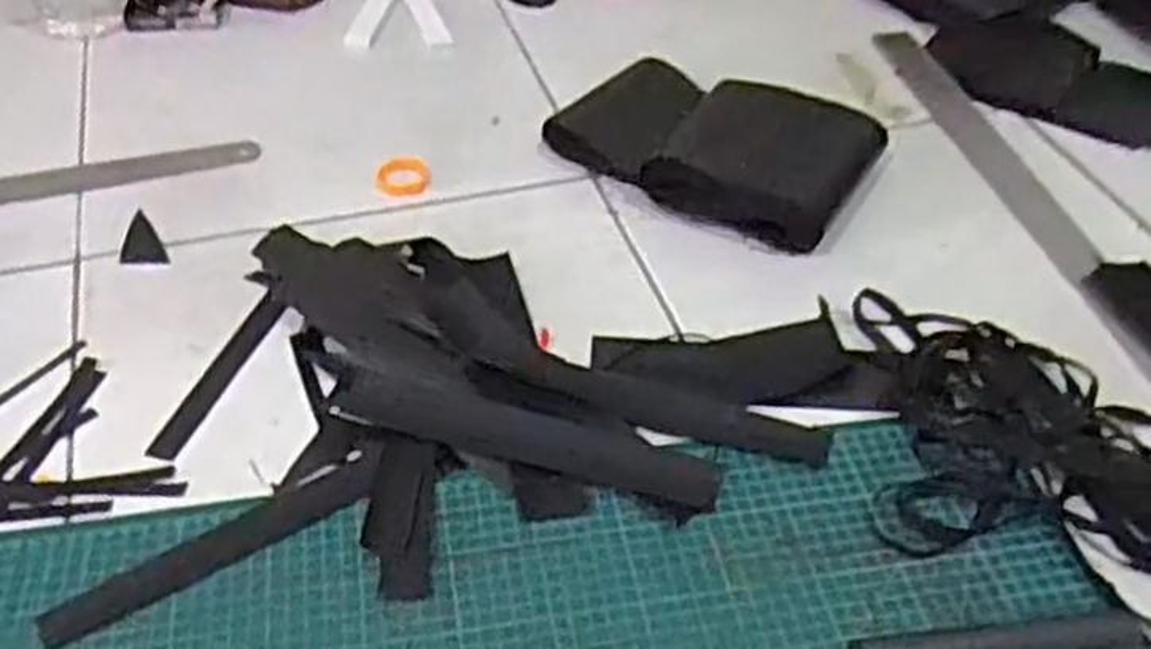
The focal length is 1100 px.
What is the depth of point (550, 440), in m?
0.69
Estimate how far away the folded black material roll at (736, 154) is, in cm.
89.6
